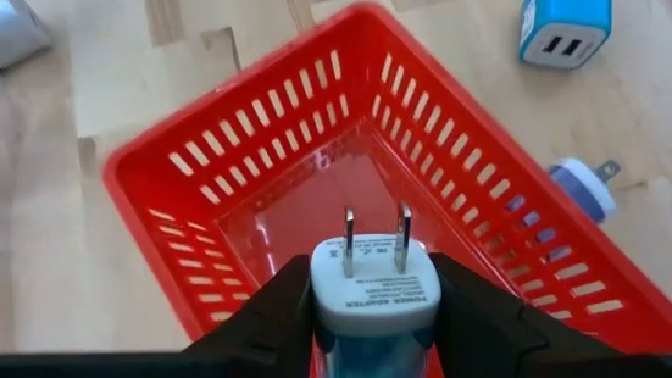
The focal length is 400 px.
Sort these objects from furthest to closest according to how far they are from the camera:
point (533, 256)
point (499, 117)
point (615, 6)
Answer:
point (615, 6), point (499, 117), point (533, 256)

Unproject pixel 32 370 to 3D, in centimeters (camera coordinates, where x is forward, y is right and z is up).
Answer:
(3.4, -2.7, -1.6)

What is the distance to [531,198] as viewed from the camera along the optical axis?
0.398 ft

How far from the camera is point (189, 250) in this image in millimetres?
134

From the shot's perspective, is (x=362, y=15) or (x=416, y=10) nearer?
(x=362, y=15)

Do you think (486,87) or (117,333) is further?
(486,87)

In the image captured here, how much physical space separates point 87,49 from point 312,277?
203mm

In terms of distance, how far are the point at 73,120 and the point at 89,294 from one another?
0.09 metres

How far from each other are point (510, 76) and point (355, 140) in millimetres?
85

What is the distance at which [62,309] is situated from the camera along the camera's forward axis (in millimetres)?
163

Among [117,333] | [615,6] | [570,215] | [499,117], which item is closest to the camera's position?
[570,215]

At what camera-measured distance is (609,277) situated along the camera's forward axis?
11.0cm

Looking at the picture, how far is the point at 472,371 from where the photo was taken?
7.5 cm

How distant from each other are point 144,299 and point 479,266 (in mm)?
140

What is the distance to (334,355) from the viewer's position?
0.08 m

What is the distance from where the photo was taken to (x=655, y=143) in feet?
0.57

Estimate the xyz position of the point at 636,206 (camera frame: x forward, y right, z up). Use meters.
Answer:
(0.166, 0.128, -0.008)

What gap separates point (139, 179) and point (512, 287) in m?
0.14

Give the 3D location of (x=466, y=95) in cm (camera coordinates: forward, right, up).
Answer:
(12.7, 4.2, 3.0)

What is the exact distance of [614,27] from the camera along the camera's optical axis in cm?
20.1

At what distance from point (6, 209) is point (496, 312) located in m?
0.22

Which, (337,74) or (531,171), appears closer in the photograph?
(531,171)

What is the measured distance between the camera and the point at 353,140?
0.18 metres
